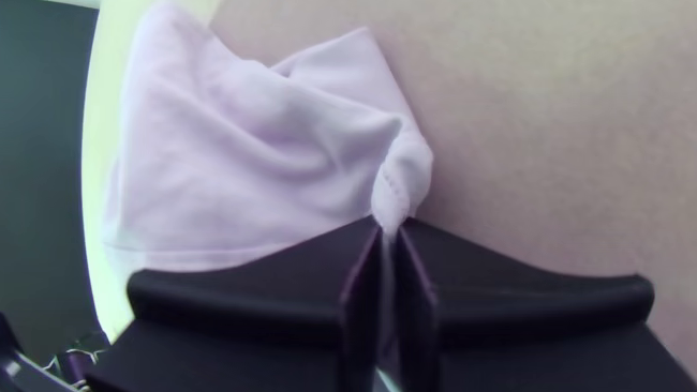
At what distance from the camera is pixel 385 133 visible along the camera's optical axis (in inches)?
4.13

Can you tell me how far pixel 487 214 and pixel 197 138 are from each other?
122 millimetres

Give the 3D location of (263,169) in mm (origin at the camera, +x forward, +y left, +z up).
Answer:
(142, 33, 10)

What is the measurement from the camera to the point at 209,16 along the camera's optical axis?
0.198 m

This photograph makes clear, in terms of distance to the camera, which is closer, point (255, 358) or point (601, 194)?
point (255, 358)

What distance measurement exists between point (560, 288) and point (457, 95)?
7.3cm

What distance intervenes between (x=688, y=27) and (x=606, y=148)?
41 millimetres

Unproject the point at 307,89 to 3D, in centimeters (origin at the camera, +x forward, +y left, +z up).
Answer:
(11.5, 1.4, 3.4)

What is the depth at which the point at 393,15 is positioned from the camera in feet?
0.374

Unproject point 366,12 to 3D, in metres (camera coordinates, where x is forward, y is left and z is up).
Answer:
(0.121, -0.005, 0.066)

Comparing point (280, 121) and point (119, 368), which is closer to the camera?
point (119, 368)

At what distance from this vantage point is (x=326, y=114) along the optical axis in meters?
0.113

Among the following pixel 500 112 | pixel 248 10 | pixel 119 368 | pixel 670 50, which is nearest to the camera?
pixel 119 368

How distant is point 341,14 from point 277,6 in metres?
0.044

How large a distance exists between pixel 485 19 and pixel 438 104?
0.098ft

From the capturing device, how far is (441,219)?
10.7cm

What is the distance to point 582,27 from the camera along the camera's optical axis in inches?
2.97

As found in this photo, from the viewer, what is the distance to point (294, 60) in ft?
0.421

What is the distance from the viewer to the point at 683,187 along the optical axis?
6.4 centimetres

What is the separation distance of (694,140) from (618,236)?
0.032 meters

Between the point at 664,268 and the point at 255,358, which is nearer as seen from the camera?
the point at 255,358

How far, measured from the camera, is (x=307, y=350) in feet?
0.150

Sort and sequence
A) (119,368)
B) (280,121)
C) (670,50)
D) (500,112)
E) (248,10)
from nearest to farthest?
(119,368) → (670,50) → (500,112) → (280,121) → (248,10)
